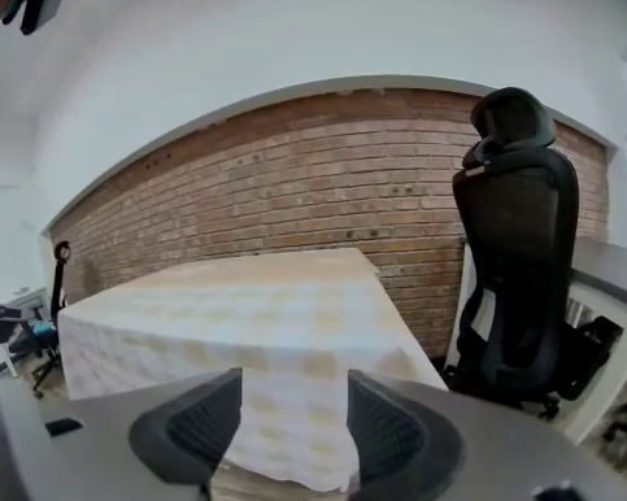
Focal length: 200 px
Quick one: depth of the surface at column 335, row 412? Answer in m. Answer in JSON.
=> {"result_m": 0.165}
How much distance separates the camera from the surface at column 317, row 322? Answer in m. Answer in JSON.
=> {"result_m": 0.217}
Give me the direct distance from the surface at column 207, row 214 to the surface at column 197, row 222. Answer in m. Answer in JSON.
=> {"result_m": 0.077}
Which is the more faraway one, the surface at column 335, row 270 or the surface at column 303, row 236? Answer in JSON.
=> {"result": "surface at column 303, row 236"}
I'd like the distance from the camera to the surface at column 175, row 192. Answer in m. Answer in JSON.
=> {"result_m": 0.968}
how far between the surface at column 317, row 322 and the surface at column 303, row 236
Answer in m. Answer in JSON.
=> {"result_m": 0.728}
How far away from the viewer does the surface at column 207, row 214 sit? Answer in m. Answer in JSON.
=> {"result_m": 0.966}
